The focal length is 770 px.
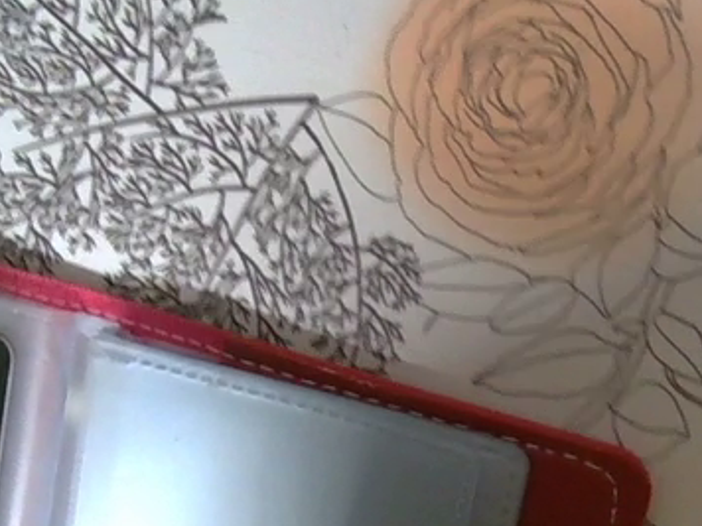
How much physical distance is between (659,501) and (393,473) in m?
0.033

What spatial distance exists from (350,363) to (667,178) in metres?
0.046

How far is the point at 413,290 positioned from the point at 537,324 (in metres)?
0.017

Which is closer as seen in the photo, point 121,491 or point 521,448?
point 521,448

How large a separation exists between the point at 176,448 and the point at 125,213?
0.035 metres

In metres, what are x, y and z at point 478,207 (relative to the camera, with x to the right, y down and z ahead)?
(0.016, -0.007, 0.096)

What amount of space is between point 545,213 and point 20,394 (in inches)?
3.22

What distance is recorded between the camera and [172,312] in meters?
0.113

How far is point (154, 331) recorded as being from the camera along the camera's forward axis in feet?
0.367

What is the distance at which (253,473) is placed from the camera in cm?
10.5

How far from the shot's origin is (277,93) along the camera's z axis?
106mm

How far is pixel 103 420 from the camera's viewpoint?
4.51 inches

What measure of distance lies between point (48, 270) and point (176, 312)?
23mm

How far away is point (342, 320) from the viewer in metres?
0.103

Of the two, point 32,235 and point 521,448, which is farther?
point 32,235

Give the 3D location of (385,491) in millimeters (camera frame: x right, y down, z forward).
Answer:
(4, 30, 97)

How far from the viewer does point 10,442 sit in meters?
0.120

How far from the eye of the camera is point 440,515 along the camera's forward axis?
0.309ft

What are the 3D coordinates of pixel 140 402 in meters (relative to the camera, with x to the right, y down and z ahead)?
(-0.030, 0.020, 0.112)

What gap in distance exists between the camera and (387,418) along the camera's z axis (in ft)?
0.320

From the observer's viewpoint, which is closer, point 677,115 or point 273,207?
point 677,115
